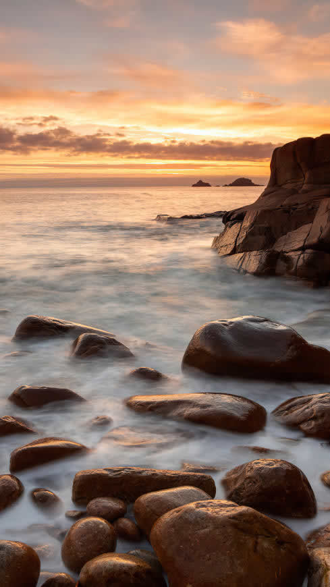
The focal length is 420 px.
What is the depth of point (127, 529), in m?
1.85
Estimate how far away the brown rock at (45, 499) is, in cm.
212.7
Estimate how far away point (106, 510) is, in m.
1.96
